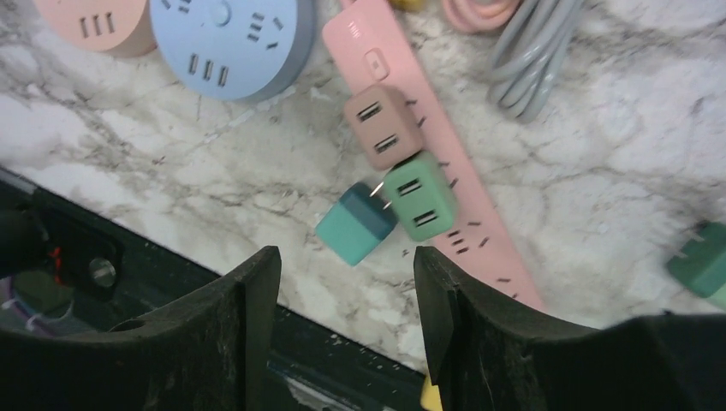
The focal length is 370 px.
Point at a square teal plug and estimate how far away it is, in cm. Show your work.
Position in the image: (417, 188)
Edges: (403, 162), (439, 233)
Span in the image = √((439 − 403)² + (233 − 162)²) = 80 px
True span ≈ 4.1 cm
Distance from the camera = focal length × true span ÷ span in the image = 370 × 4.1 ÷ 80 = 19.0 cm
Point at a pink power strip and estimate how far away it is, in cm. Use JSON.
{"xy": [364, 38], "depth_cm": 21.8}
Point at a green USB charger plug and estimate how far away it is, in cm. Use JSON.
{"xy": [697, 267], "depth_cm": 21.2}
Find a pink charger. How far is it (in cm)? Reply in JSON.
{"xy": [104, 26], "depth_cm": 25.9}
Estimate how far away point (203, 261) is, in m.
0.328
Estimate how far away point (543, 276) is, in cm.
25.5
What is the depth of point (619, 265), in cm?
24.1
